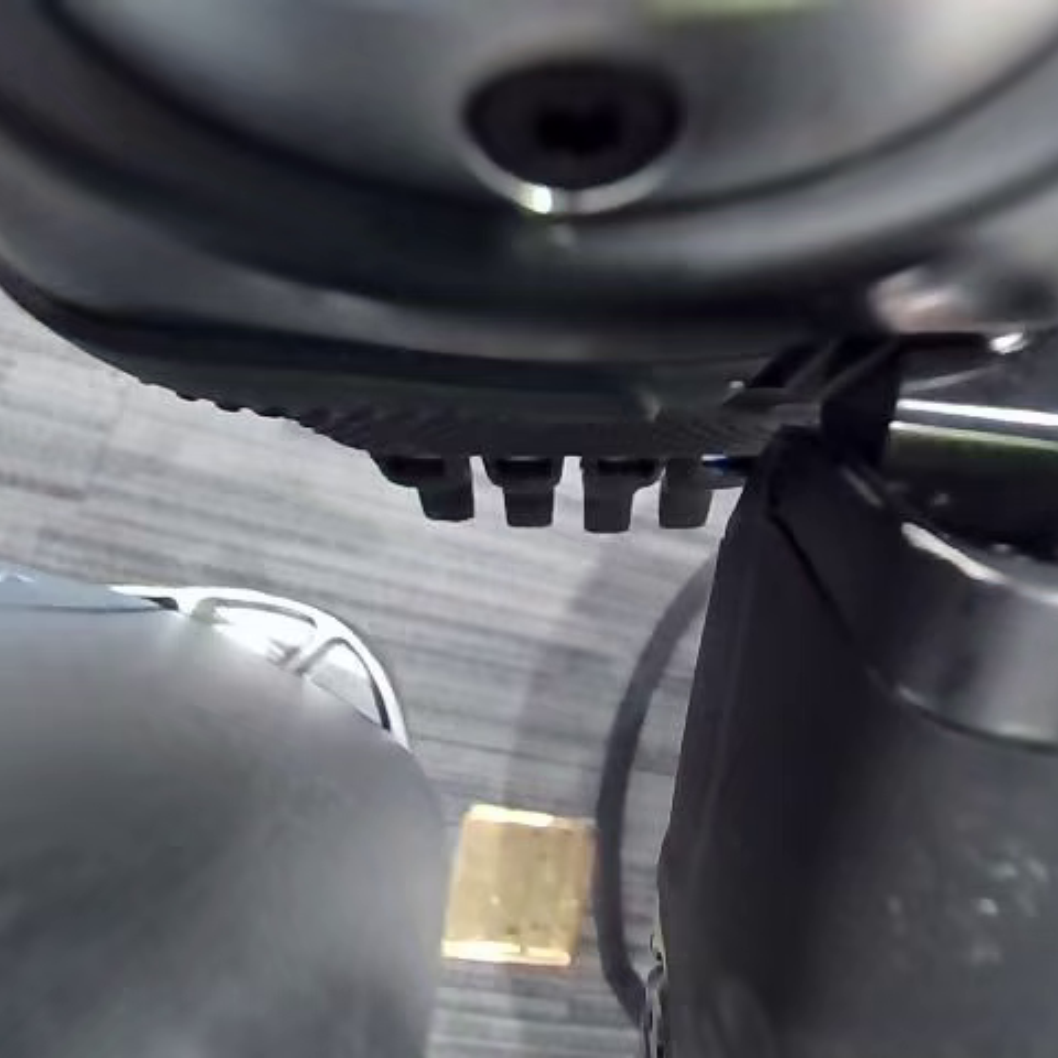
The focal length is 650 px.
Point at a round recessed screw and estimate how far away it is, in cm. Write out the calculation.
Position in the image: (569, 111)
Opposite edges: (470, 126), (675, 126)
Span in the image = 675 - 470 = 205 px
True span ~ 1.3 cm
Distance from the camera = focal length * true span / span in the image = 650 * 1.3 / 205 = 4.1 cm
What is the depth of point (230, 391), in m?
0.065
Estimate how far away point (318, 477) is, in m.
0.572
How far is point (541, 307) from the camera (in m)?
0.049
